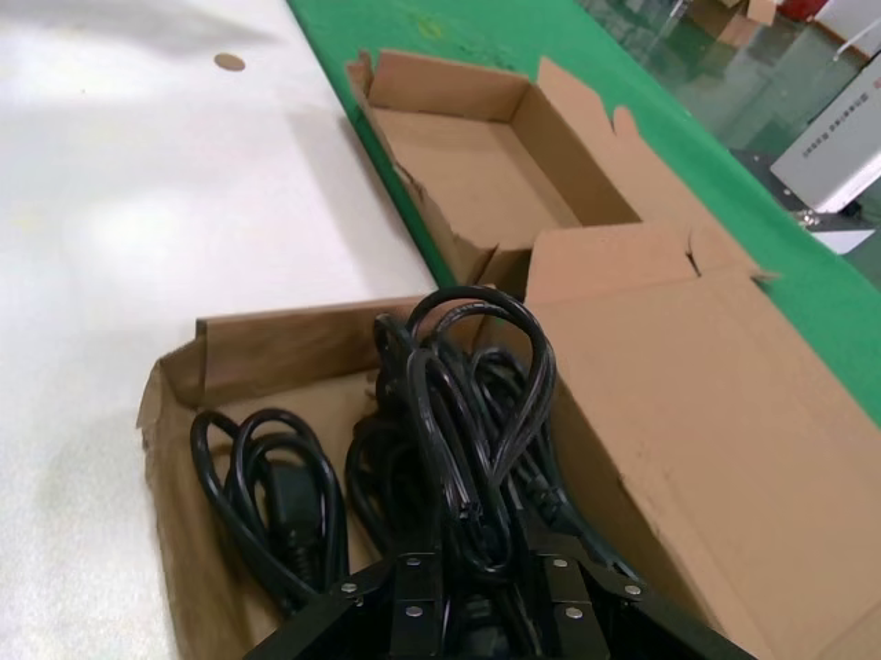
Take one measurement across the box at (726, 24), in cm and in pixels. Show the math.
Physical size ≈ 61.3 cm
Edge pixels: (697, 24), (771, 24)
Size in the image = 771 - 697 = 74 px
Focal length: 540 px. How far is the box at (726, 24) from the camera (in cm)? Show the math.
Distance from the camera = focal length * physical size / size in the image = 540 * 61.3 / 74 = 447.3 cm
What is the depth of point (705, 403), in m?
0.344
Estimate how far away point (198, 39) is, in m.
0.488
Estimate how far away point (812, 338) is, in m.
0.546
